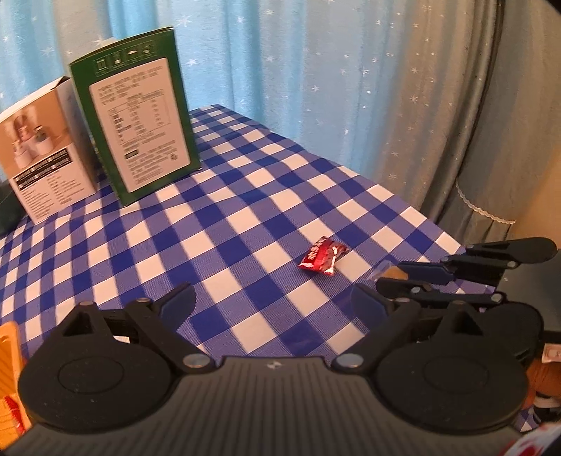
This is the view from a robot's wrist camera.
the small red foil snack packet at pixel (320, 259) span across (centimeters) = 3
